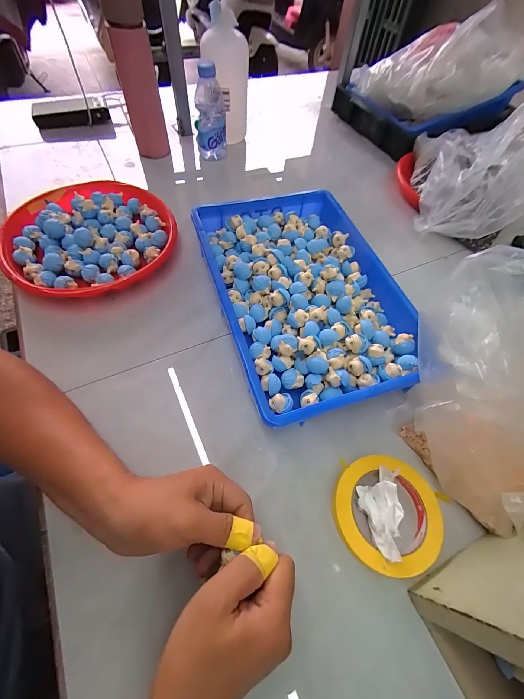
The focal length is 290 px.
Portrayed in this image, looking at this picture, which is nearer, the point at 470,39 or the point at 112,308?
the point at 112,308

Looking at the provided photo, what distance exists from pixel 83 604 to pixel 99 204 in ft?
1.749

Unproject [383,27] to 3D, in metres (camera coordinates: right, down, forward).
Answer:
(0.674, -1.789, 1.633)

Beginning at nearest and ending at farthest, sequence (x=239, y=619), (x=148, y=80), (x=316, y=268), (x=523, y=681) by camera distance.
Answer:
(x=239, y=619)
(x=523, y=681)
(x=316, y=268)
(x=148, y=80)

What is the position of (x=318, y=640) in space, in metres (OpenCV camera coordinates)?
(0.052, 0.268, 0.270)

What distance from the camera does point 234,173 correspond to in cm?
83.9

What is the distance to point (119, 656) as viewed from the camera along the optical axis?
0.261m

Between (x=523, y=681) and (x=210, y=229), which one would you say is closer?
(x=523, y=681)

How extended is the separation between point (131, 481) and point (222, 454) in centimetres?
11.3

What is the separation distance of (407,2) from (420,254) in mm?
2049

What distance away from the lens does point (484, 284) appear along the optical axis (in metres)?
0.268

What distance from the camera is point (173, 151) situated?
72.3cm

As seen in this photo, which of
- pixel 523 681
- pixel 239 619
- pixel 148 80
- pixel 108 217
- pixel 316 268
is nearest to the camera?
pixel 239 619

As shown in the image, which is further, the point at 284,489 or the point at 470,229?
the point at 470,229

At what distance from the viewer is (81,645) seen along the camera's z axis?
0.261 metres

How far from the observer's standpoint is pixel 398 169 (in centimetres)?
62.6

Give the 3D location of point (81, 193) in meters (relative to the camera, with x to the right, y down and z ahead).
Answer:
(-0.306, -0.264, 0.499)

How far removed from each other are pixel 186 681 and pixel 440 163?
68.8 cm

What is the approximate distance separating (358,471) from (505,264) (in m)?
0.251

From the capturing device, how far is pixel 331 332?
0.385m

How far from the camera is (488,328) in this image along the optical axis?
0.876 feet

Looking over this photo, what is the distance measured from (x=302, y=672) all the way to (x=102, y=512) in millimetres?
228

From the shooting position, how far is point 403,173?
0.635 m
